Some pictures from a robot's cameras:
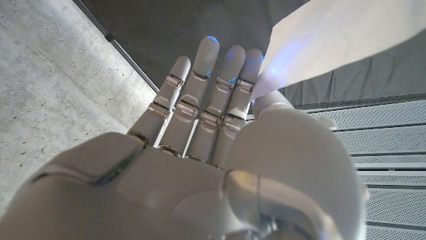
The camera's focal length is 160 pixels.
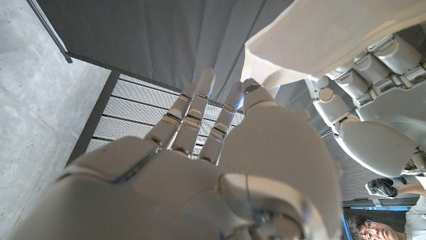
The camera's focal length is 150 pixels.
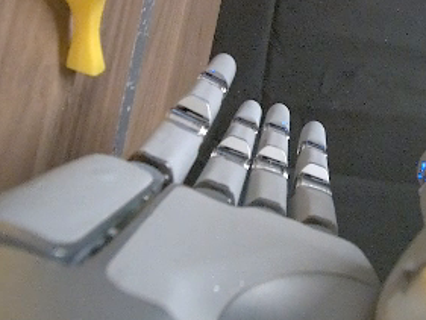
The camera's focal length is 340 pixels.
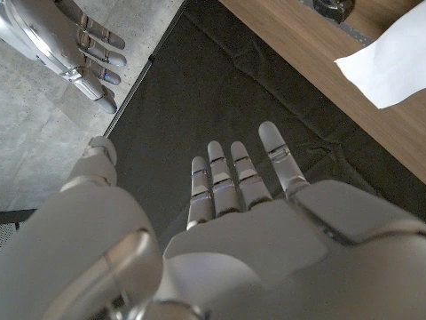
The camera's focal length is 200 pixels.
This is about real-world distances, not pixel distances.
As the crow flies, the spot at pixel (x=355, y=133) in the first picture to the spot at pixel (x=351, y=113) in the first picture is 5.3 in.
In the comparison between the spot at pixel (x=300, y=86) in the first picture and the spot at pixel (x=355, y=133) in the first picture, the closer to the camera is the spot at pixel (x=300, y=86) in the first picture.
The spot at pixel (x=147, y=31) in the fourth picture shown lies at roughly 34.1 in from the camera.
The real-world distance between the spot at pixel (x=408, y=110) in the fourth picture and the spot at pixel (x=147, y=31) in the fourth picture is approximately 36.2 in.
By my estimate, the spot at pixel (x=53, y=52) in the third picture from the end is 30.9 in from the camera.
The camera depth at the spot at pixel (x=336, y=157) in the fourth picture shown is 19.7 in.
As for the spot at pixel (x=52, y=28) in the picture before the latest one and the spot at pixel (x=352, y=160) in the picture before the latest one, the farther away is the spot at pixel (x=352, y=160) in the picture before the latest one.
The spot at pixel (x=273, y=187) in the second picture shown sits 1.9 in from the camera.
